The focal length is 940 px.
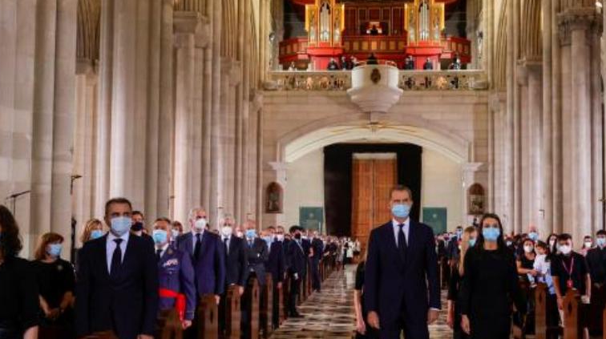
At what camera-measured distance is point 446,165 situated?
49057mm

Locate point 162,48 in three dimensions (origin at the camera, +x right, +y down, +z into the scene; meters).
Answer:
(-2.99, -2.58, 20.15)

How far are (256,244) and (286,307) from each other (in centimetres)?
339

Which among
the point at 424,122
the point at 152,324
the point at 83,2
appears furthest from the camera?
the point at 424,122

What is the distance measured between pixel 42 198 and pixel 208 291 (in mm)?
3162

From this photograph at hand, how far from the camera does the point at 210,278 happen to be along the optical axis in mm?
11257

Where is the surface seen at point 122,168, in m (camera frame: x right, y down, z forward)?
(-3.56, -0.02, 18.75)

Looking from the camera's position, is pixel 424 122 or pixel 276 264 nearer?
pixel 276 264

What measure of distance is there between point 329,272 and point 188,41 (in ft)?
50.4

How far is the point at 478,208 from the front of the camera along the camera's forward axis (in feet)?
128

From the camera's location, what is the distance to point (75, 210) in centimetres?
2959

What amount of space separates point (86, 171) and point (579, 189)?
15765mm

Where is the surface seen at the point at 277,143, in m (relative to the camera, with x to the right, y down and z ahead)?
(-1.06, -1.08, 39.61)

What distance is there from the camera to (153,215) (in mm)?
19610

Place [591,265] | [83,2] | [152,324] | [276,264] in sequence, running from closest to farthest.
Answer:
[152,324] < [591,265] < [276,264] < [83,2]

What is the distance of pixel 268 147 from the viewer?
39723mm

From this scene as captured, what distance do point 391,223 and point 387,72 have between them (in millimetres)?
29378

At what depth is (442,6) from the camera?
42.0 m

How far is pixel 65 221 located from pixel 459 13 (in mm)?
33307

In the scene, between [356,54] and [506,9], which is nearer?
[506,9]

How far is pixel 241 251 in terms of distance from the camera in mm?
13025

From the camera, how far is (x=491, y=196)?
3738cm

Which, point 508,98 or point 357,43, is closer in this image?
point 508,98
